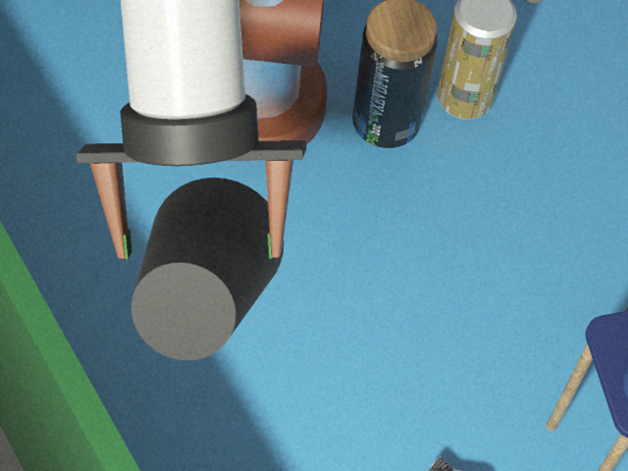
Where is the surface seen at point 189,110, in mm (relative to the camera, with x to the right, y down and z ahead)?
(-68, -69, 805)

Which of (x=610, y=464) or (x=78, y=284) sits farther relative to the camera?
(x=78, y=284)

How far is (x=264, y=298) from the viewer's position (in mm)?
1258

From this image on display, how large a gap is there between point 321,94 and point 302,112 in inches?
1.01

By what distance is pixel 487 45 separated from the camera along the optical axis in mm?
1249

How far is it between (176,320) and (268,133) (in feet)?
1.627

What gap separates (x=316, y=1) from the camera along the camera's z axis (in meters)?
1.174

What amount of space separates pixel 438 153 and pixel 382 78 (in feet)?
0.418

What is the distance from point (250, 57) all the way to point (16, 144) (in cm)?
25.1

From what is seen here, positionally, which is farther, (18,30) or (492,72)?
(18,30)

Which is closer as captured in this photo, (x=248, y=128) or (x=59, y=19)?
(x=248, y=128)

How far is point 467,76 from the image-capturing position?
1.291m

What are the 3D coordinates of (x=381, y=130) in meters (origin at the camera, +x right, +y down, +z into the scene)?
(0.060, -0.093, 1.306)

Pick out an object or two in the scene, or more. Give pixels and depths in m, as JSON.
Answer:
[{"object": "can", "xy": [475, 56], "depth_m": 1.264}]

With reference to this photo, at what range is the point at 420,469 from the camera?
3.907ft

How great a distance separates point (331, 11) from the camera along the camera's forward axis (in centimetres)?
140.7

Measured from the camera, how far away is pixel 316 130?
1.329 meters

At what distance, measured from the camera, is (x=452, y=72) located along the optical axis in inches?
51.19
